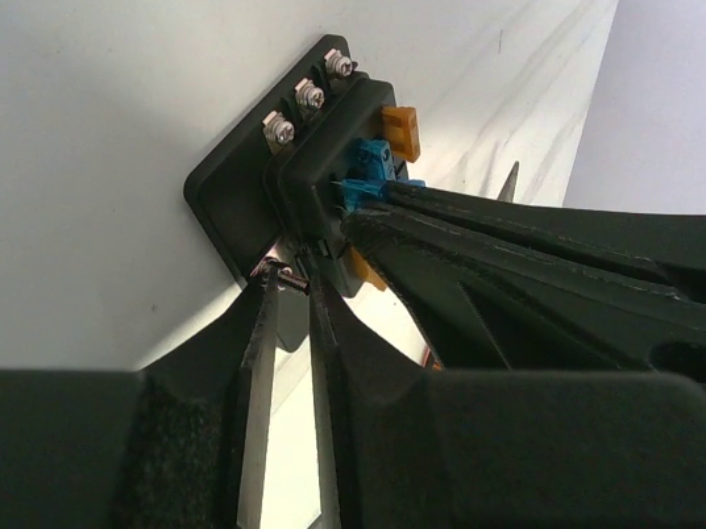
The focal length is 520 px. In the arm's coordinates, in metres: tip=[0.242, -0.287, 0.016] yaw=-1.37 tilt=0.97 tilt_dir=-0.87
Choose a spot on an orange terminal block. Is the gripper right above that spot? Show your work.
Orange terminal block: pixel (399, 120)
Spot straight below the gripper: (260, 272)
Gap right in the image ≈ 0.041 m
Gap up in the image ≈ 0.040 m
Image right, in the arm's axes = (cos(yaw), sin(yaw)) = (cos(-1.37), sin(-1.37)) = (0.199, -0.980)
Image up, in the arm's axes = (-sin(yaw), cos(yaw)) = (0.980, 0.199)
Move = gap right × image right + gap up × image up = 0.041 × (0.199, -0.980) + 0.040 × (0.980, 0.199) = (0.047, -0.032) m
New position = tip + move = (0.242, -0.287) + (0.047, -0.032) = (0.289, -0.319) m
Distance to move = √(0.047² + (-0.032)²) = 0.057 m
Lined up (within 0.02 m)? 0.057 ≥ 0.02, so no
